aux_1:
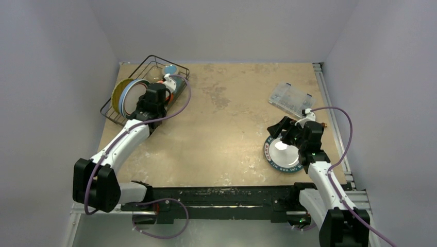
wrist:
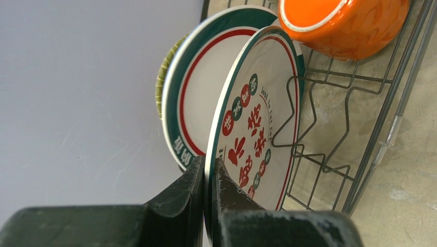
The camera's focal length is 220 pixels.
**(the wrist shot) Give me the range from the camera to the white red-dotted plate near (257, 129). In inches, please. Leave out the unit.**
7.6

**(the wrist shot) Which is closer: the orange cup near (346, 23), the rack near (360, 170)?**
orange cup

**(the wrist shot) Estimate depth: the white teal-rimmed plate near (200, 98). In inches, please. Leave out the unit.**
9.2

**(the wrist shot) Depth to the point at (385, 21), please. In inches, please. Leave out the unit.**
7.6

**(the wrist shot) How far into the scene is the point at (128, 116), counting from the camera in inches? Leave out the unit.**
15.2

